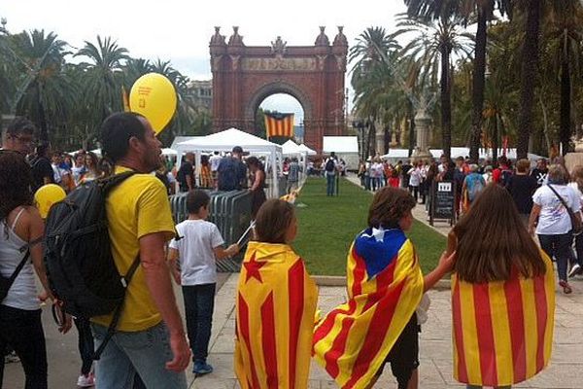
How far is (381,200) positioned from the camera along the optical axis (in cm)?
448

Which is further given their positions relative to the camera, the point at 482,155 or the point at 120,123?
the point at 482,155

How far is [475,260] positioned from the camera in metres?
4.08

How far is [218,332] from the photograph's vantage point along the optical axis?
23.6 ft

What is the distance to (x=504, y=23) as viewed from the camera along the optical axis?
43.2 meters

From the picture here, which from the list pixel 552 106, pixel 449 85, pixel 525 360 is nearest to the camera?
pixel 525 360

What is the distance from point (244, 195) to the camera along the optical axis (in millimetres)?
12453

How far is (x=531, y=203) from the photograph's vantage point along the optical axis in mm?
11500

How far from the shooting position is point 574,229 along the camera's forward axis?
29.7 feet

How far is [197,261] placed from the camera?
18.4ft

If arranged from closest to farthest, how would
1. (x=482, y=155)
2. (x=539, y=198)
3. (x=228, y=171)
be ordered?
(x=539, y=198) → (x=228, y=171) → (x=482, y=155)

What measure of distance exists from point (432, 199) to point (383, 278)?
14.3 m

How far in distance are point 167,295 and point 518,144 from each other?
61.3 ft

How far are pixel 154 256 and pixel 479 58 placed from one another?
2250 cm

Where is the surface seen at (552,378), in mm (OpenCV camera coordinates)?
(2176, 1536, 5746)

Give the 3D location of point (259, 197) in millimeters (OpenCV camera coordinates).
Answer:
(-635, 68, 13859)

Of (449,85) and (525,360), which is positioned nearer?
(525,360)

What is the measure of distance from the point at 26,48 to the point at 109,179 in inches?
1813

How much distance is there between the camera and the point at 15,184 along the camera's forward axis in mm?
4078

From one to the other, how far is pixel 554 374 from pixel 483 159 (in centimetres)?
4812

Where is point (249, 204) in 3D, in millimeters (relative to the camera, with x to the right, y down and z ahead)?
(-810, 196, 13203)

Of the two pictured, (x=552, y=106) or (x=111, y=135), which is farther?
(x=552, y=106)

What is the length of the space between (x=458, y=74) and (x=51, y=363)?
46045 mm
